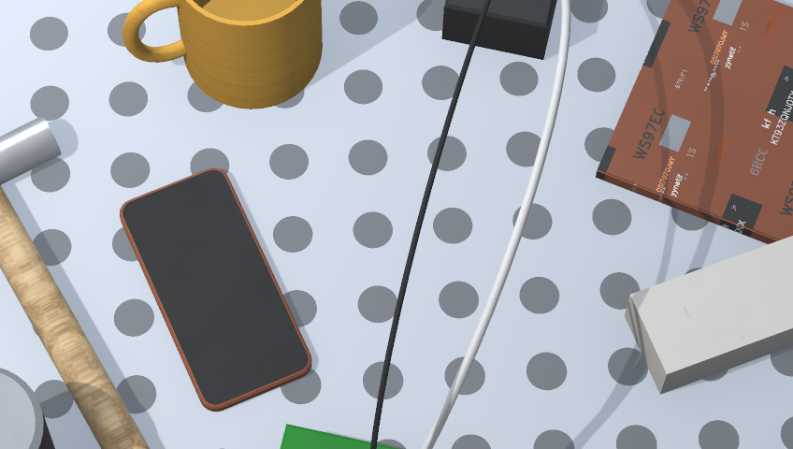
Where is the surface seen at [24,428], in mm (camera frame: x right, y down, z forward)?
(-205, 113, 1399)

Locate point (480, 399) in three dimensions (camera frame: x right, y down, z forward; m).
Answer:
(0.050, 0.106, 1.526)

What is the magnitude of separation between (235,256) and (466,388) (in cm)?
16.4

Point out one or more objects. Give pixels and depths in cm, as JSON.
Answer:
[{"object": "phone", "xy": [215, 289], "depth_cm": 154.3}]

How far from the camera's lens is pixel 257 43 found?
152.1 centimetres

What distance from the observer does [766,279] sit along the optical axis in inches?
59.92

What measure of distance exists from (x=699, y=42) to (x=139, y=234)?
376 millimetres

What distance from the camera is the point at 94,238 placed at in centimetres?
156.5

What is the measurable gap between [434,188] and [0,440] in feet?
1.104

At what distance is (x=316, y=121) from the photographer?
5.247 feet

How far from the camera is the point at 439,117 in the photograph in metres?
1.601

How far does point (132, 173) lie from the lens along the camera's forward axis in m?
1.583

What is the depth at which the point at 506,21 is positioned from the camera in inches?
62.28

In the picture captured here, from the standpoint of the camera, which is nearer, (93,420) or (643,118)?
(93,420)

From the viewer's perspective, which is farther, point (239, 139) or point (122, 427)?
point (239, 139)

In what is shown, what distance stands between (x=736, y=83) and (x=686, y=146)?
0.055 metres

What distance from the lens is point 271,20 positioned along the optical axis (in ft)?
4.925
